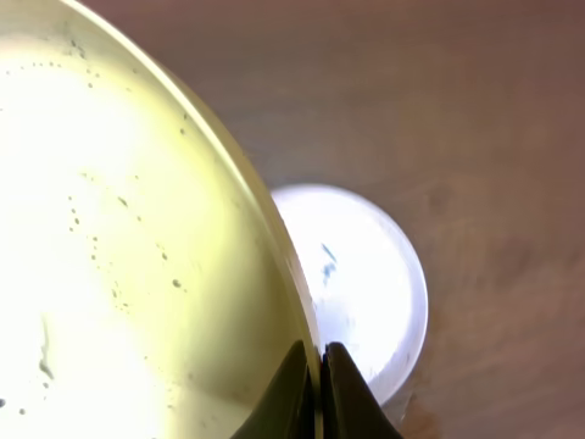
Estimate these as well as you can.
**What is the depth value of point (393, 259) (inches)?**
13.2

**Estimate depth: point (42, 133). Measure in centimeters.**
11.1

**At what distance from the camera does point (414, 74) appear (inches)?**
15.2

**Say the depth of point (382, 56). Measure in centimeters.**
38.8

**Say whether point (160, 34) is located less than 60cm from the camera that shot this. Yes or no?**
yes

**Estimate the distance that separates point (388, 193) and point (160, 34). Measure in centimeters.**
26.1

